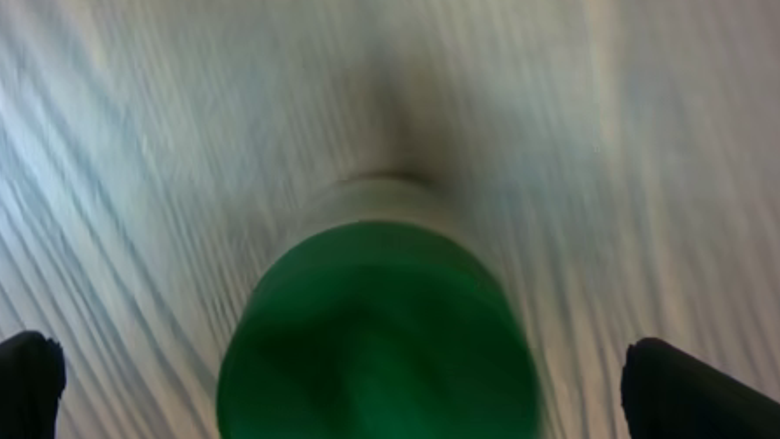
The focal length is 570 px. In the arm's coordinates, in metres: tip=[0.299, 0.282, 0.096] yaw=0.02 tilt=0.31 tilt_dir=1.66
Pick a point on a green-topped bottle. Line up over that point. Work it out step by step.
Green-topped bottle: at (375, 336)
Going straight down, the gripper lands at: (353, 342)
Error right in the picture ≈ 0.004 m
Error up in the picture ≈ 0.001 m
Picture right, in the arm's axes = (cos(yaw), sin(yaw)) = (cos(0.02), sin(0.02)) = (1.000, 0.020)
Picture up, in the arm's axes = (-sin(yaw), cos(yaw)) = (-0.020, 1.000)
Move = error right × picture right + error up × picture up = 0.004 × (1.000, 0.020) + 0.001 × (-0.020, 1.000) = (0.004, 0.001) m
New position = tip + move = (0.299, 0.282) + (0.004, 0.001) = (0.303, 0.283) m
Distance to move = √(0.004² + 0.001²) = 0.004 m
Lined up to begin with (within 0.02 m)? 0.004 < 0.02, so yes
